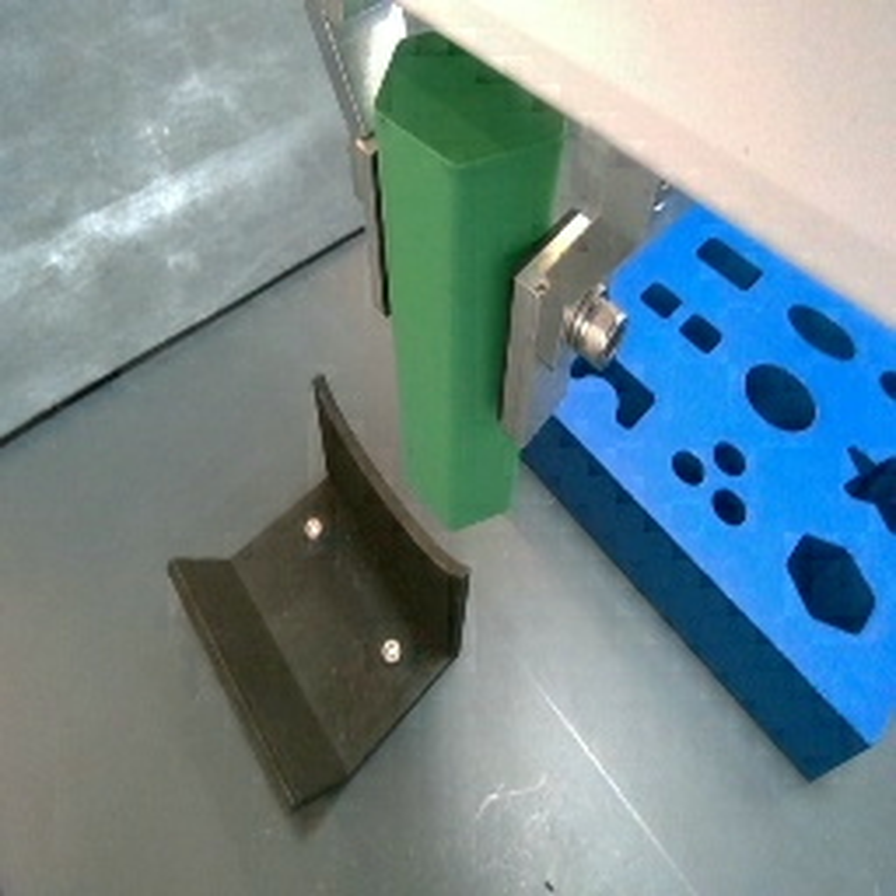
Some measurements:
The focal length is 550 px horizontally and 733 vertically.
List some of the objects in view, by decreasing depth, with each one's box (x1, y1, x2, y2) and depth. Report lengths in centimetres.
- blue shape sorter block: [525, 206, 896, 777], 32.2 cm
- black plastic bracket: [172, 378, 469, 808], 30.7 cm

